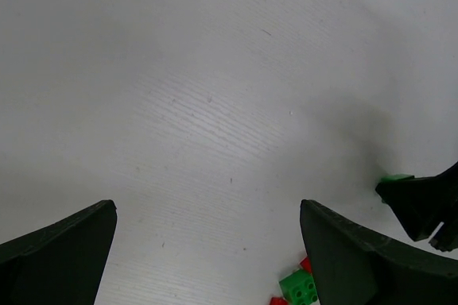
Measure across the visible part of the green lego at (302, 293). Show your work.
Actual size: about 3.6 cm
Edges: (291, 275), (309, 304)
Size in the image = sqrt((309 - 291)^2 + (304 - 275)^2) = 34 px
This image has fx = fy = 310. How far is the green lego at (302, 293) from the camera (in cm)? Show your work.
Depth = focal length * actual size / size in the image = 310 * 3.6 / 34 = 32.8 cm
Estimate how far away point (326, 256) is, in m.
0.116
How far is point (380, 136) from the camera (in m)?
0.368
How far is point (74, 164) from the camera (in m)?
0.251
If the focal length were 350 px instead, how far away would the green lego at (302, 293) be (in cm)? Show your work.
Depth = focal length * actual size / size in the image = 350 * 3.6 / 34 = 37.1 cm
